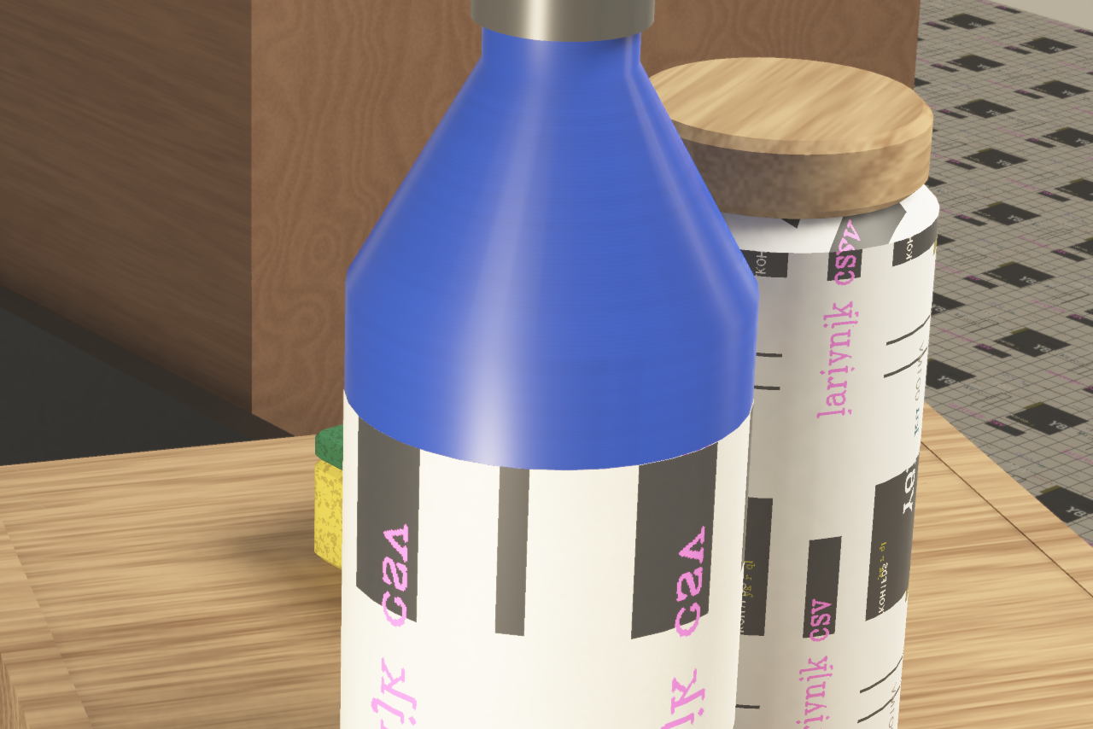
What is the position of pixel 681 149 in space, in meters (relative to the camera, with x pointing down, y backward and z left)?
(-0.035, -0.538, -0.022)

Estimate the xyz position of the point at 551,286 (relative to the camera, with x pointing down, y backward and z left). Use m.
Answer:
(-0.012, -0.519, -0.001)

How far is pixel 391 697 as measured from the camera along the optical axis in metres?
0.55

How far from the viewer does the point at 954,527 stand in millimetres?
793

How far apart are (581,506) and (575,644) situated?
0.03m

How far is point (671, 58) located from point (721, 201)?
127.2cm

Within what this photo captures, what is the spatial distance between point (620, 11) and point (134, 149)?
1263 mm

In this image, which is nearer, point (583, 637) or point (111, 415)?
point (583, 637)

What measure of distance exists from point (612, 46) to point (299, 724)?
21.6 cm

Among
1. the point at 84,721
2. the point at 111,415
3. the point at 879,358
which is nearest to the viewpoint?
the point at 879,358

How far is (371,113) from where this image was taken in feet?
5.65

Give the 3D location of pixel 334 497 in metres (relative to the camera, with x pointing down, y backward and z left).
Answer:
(0.030, -0.751, 0.049)

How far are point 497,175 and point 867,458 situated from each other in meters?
0.13

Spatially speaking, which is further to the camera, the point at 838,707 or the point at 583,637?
the point at 838,707

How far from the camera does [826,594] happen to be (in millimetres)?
624

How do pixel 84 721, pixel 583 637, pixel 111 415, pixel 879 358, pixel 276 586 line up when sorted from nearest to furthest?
pixel 583 637 → pixel 879 358 → pixel 84 721 → pixel 276 586 → pixel 111 415

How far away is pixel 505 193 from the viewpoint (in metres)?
0.52

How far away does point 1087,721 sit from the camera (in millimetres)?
701

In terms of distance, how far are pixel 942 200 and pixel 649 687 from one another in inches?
191.45

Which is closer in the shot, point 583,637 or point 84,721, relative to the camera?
point 583,637

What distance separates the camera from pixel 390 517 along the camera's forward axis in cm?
54.0

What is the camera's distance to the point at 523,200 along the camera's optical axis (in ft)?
1.71

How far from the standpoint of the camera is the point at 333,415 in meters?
1.77
